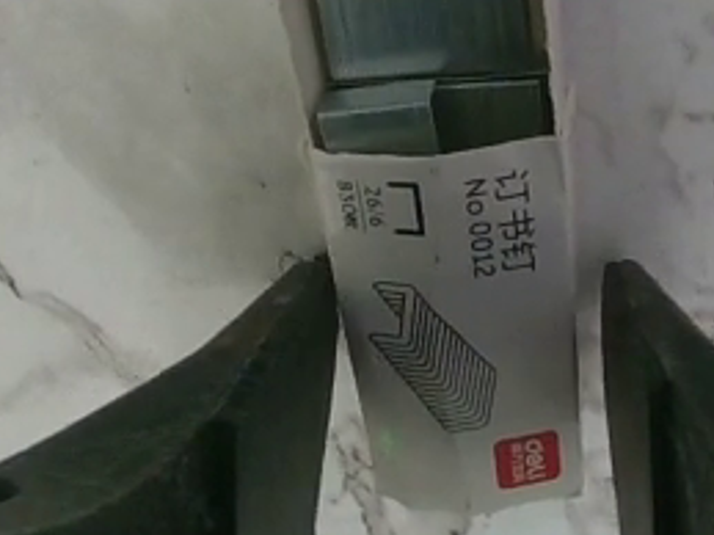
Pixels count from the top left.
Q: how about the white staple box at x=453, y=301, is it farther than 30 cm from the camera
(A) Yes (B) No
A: B
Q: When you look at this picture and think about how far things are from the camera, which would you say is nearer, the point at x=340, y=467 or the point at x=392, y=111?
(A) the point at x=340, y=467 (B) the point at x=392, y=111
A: B
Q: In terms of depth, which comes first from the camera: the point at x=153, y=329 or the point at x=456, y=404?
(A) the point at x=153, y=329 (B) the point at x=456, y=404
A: B
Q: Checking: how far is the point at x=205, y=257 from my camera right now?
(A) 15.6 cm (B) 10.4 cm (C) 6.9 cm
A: A
